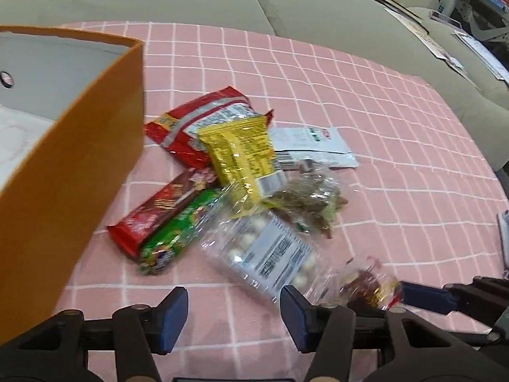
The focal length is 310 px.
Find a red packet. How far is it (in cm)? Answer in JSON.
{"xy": [174, 128], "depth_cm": 28.7}
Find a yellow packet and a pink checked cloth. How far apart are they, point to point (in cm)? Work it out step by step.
Yellow packet: pixel (240, 147), depth ≈ 26.9 cm
Pink checked cloth: pixel (426, 197), depth ≈ 33.5 cm
Offset in the image plane ≈ 23.5 cm
Depth offset = 33.5 - 26.9 = 6.6 cm
Straight-line distance = √(offset in the image plane² + depth offset²) = √(23.5² + 6.6²) = 24.4 cm
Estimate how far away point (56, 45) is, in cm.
20.6
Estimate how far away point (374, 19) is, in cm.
68.8
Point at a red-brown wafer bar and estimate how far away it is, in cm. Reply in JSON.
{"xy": [170, 200], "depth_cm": 24.6}
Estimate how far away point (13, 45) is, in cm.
21.0
